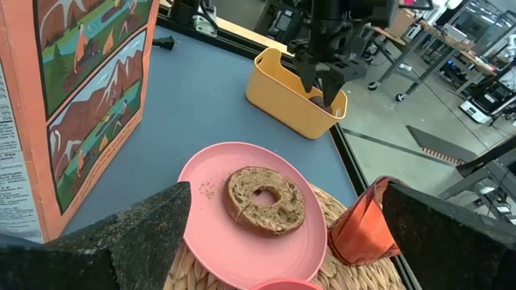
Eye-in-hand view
Measured directly from the gripper's fingertips, is the bagel more than 10 cm away? (yes/no) yes
With fingertips that can travel 10 cm in a straight line, would the gripper manage to reach the plate at (247, 258)? (yes/no) no
